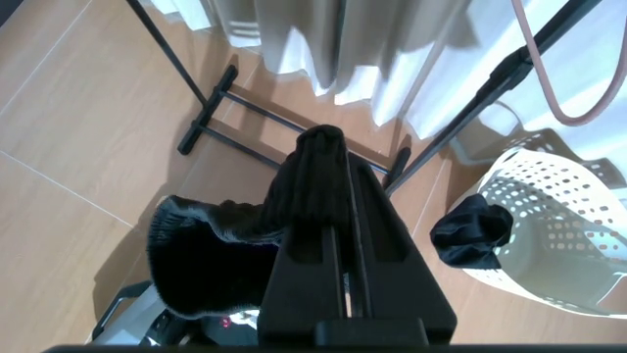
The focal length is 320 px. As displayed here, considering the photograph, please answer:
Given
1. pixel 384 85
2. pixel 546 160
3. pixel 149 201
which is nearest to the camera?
pixel 546 160

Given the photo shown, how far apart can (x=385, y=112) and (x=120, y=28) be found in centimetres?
118.8

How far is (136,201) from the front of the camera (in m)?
1.176

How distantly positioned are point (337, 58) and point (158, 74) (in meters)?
0.779

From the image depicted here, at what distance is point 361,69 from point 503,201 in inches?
26.85

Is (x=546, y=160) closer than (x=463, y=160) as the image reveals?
Yes

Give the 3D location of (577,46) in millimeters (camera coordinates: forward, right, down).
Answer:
(622, 522, -255)

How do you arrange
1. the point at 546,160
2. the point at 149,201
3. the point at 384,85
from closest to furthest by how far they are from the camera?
1. the point at 546,160
2. the point at 384,85
3. the point at 149,201

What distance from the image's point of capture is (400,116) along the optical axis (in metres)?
1.203

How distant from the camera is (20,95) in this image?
1.288 metres

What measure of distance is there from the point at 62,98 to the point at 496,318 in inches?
72.02

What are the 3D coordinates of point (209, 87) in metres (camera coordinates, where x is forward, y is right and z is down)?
(1.285, -0.417, -0.358)

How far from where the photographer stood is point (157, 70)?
131.2cm

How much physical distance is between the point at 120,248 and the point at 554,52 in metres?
1.394

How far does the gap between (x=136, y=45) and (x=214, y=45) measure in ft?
1.097

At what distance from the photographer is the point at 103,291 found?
1.103 metres

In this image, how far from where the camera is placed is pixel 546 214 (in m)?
1.038

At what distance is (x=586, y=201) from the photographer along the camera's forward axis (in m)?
0.886

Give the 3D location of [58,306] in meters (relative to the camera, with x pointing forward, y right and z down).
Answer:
(1.093, -0.884, 0.453)

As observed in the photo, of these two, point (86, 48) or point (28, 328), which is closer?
point (28, 328)

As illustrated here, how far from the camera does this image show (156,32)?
2.672 feet

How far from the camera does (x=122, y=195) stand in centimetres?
118.3

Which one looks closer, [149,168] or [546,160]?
[546,160]
